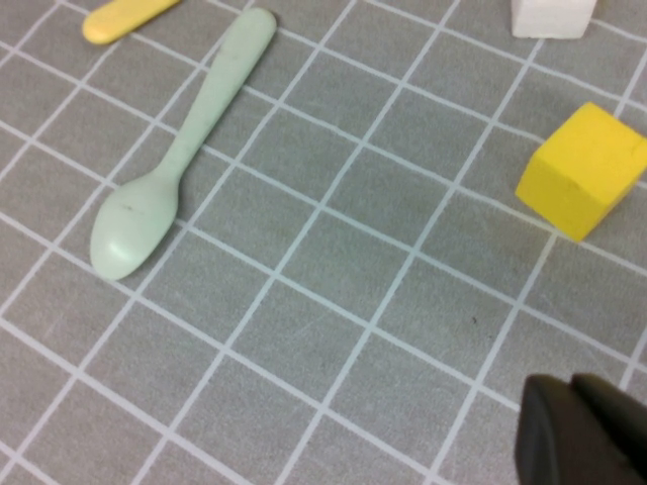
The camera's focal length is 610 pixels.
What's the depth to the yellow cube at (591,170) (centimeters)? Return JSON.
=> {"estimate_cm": 24.2}
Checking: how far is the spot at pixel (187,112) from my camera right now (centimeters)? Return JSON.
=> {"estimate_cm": 30.9}
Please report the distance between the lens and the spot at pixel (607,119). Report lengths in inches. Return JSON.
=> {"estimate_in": 9.8}
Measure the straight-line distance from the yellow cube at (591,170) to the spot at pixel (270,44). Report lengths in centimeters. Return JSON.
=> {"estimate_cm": 17.3}
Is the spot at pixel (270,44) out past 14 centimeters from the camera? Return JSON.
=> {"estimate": true}
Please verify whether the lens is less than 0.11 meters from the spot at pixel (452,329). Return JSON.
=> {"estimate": false}
